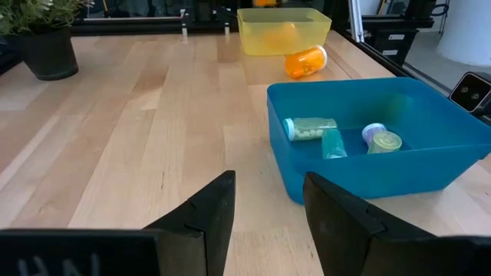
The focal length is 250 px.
What lateral correction lines the TCP up with the pale green bottle at (311, 128)?
A: 6.4 centimetres to the right B: 6.4 centimetres to the left

A: 6.4 centimetres to the right

What is the depth gap between the gripper fingertips and the pale green bottle at (311, 128), along the approach direction only?
A: 8.8 centimetres B: 18.3 centimetres

B: 18.3 centimetres

